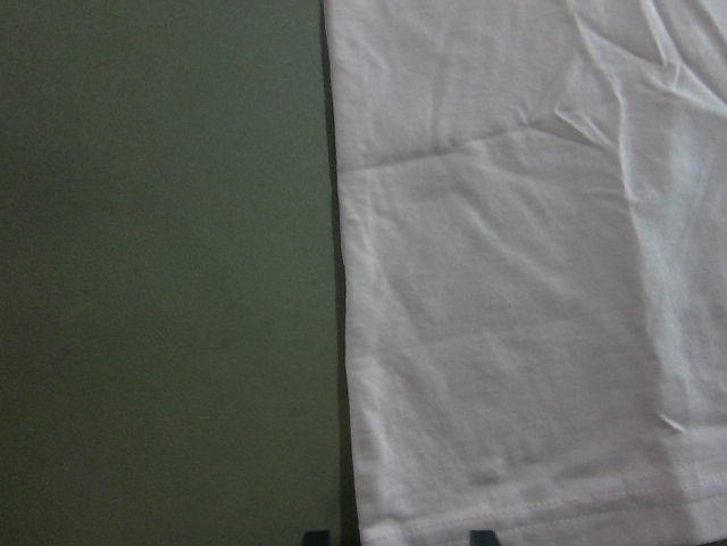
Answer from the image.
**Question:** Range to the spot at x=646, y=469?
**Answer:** 18.3 cm

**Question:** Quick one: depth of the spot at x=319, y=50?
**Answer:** 17.8 cm

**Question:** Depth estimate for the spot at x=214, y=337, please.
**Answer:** 16.0 cm

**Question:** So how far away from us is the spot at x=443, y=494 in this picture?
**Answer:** 16.8 cm

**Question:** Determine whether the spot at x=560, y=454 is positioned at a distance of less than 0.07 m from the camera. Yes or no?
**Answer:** no

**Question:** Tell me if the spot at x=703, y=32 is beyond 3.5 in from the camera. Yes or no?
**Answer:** yes

